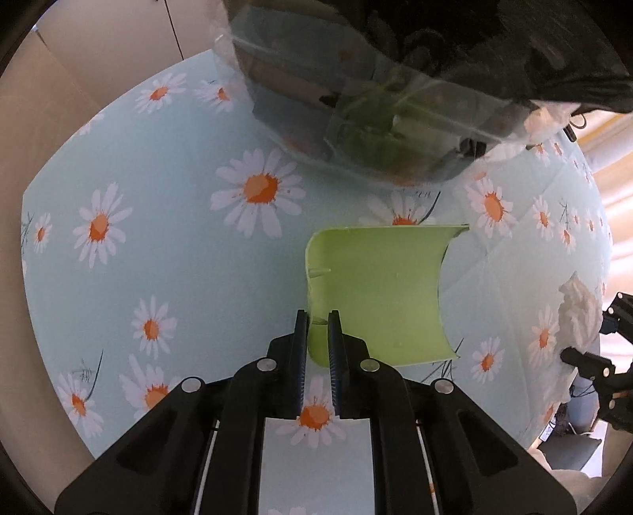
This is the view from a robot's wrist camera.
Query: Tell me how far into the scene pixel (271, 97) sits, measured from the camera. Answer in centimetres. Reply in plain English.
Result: As far as I can tell, pixel (271, 97) is 8 cm from the camera.
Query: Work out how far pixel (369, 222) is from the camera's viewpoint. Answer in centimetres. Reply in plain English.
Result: The range from the camera to pixel (369, 222) is 15 cm.
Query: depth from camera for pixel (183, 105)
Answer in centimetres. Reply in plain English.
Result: Pixel (183, 105) lies at roughly 15 cm from the camera.
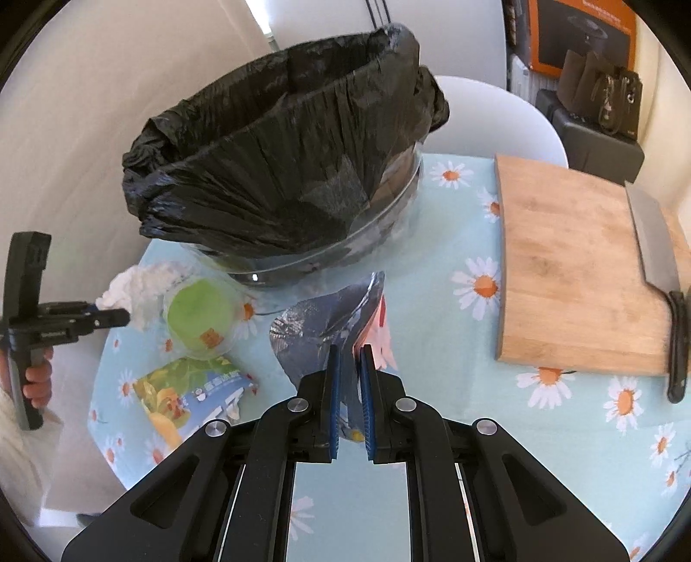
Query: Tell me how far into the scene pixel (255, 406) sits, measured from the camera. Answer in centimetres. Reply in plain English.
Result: As far as I can tell, pixel (255, 406) is 23 cm from the camera.
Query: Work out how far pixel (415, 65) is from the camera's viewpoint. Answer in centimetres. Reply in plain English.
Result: The range from the camera to pixel (415, 65) is 10 cm.
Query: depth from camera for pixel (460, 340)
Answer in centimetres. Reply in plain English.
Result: Pixel (460, 340) lies at roughly 20 cm from the camera.
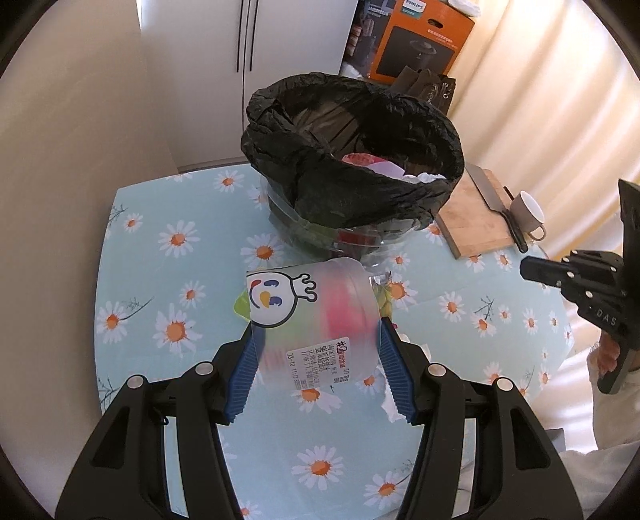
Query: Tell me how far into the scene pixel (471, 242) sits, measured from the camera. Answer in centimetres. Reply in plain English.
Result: As far as I can tell, pixel (471, 242) is 41 cm from the camera.
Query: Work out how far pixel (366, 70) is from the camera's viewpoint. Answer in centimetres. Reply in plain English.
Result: The range from the camera to pixel (366, 70) is 87 cm.
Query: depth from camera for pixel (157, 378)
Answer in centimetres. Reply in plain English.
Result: Pixel (157, 378) lies at roughly 23 cm from the camera.
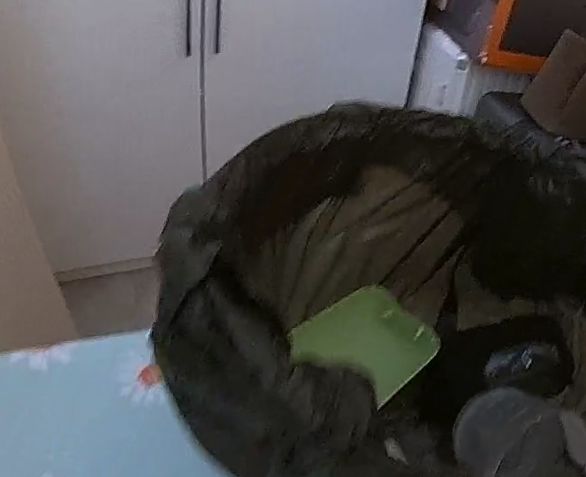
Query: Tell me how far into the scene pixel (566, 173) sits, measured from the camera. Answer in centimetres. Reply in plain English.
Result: As far as I can tell, pixel (566, 173) is 29 cm from the camera.
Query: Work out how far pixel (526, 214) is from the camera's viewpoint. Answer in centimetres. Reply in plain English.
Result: The range from the camera to pixel (526, 214) is 32 cm.
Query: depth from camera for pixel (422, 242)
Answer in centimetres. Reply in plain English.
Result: Pixel (422, 242) lies at roughly 36 cm from the camera.
